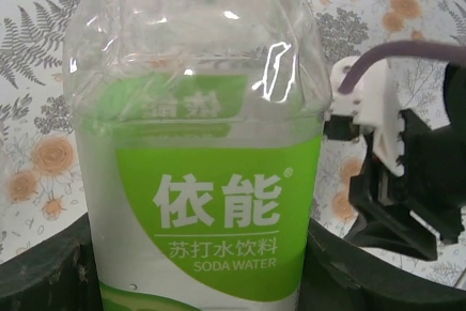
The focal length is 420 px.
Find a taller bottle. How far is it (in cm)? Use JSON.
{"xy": [197, 88], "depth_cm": 8.2}
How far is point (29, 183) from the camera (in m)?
0.408
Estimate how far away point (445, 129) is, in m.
0.283
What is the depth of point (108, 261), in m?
0.098
